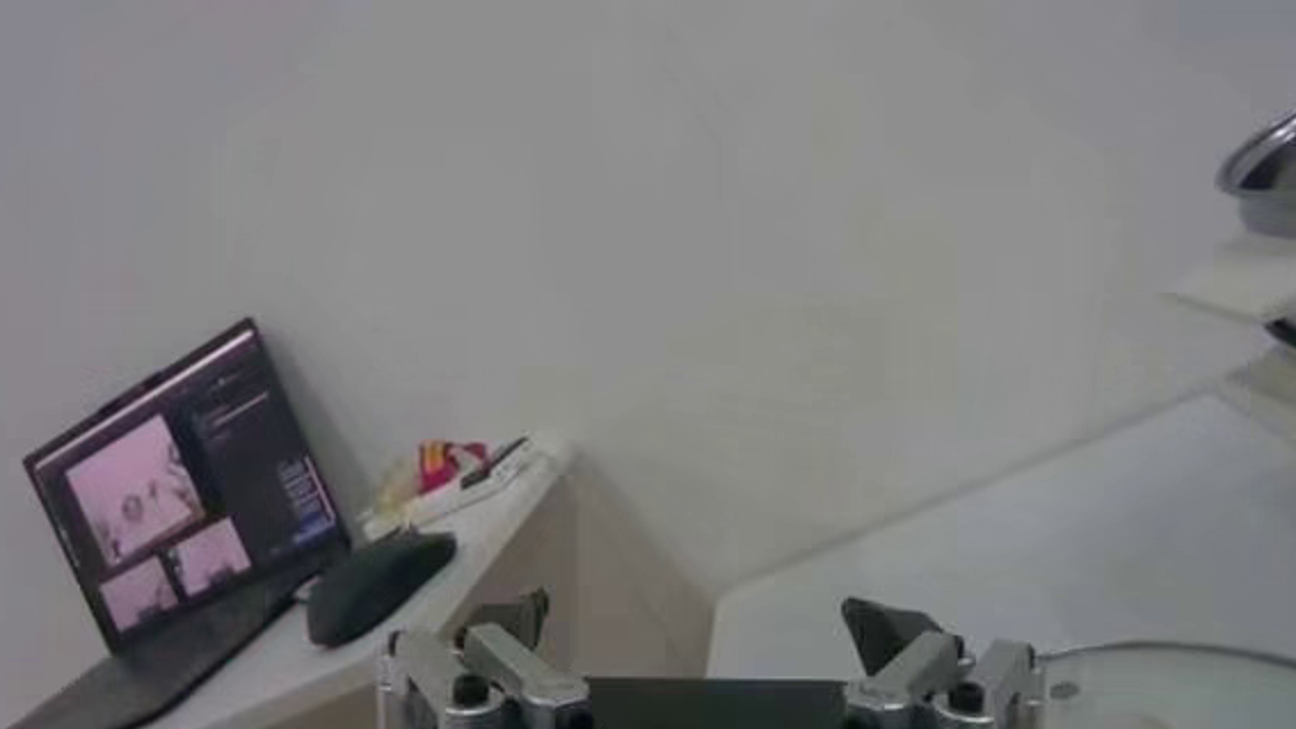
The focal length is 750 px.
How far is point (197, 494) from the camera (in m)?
0.777
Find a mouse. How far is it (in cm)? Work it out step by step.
Pixel: (362, 588)
Opposite edges: (309, 629), (437, 533)
Span in the image = √((437 − 309)² + (629 − 533)²) = 160 px
Actual span ≈ 9.7 cm
Distance = focal length × actual span / span in the image = 750 × 9.7 / 160 = 45.5 cm
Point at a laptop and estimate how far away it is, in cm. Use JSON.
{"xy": [179, 485], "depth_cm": 78.1}
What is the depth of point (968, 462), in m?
0.664
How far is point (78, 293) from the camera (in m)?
0.777
